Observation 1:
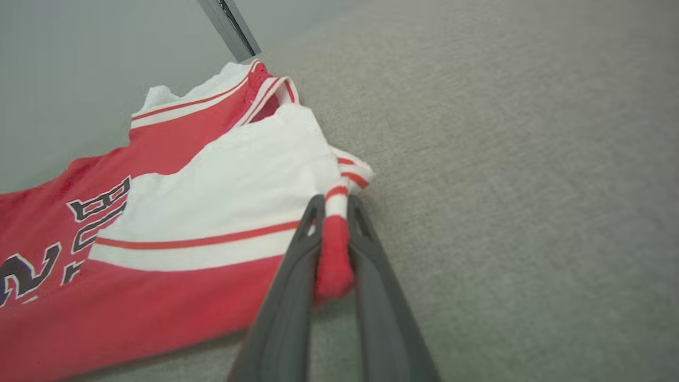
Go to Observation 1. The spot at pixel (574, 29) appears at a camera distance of 161 mm.
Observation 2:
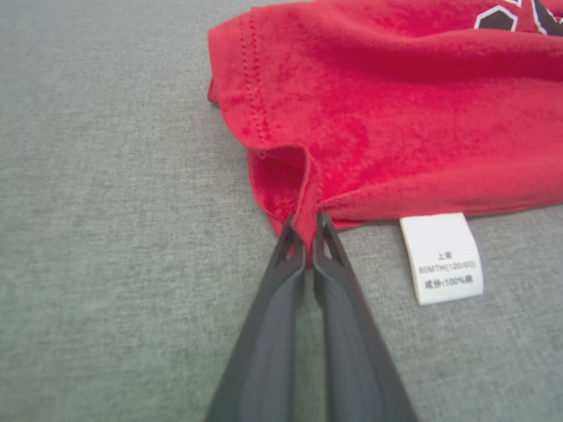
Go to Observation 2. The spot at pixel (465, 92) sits 131 mm from the camera.
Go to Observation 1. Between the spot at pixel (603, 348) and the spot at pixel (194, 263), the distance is 165 mm.
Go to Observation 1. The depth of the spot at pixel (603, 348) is 76 mm.
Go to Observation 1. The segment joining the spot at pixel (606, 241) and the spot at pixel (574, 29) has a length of 152 mm.
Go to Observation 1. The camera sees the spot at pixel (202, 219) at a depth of 147 mm.
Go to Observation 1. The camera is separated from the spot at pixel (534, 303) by 88 mm.
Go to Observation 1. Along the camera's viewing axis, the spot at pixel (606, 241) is 91 mm out.
